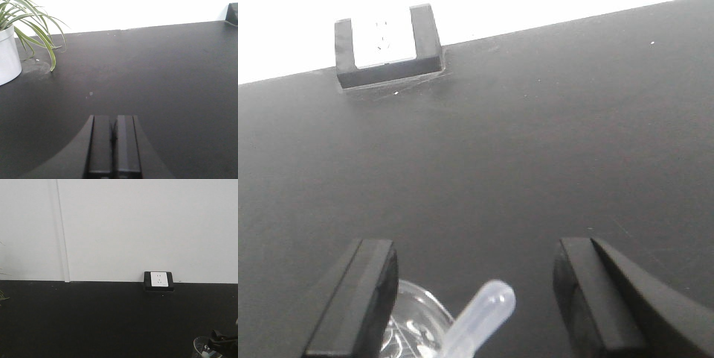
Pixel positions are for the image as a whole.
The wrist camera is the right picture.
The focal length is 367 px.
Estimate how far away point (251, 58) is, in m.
0.57
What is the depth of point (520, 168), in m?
0.34
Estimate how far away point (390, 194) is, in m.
0.34
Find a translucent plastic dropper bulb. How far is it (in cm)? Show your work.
Position in the image: (484, 309)
Opposite edges: (461, 313), (489, 336)
Span in pixels = √((489 - 461)² + (336 - 313)²) = 36 px
Physical span ≈ 1.2 cm
Distance from the camera = focal length × physical span / span in pixels = 367 × 1.2 / 36 = 12.2 cm
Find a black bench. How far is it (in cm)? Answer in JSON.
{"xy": [537, 133], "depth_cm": 38.0}
